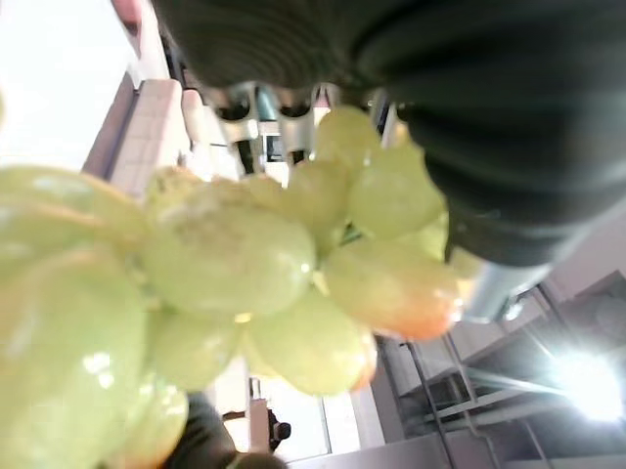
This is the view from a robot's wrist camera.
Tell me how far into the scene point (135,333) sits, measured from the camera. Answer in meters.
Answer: 0.070
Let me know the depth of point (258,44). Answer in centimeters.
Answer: 6.7
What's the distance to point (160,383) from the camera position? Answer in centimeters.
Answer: 8.0
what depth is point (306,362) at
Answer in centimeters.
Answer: 8.2
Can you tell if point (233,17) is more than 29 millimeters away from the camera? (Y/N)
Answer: Y
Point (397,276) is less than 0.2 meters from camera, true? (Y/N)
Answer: Y
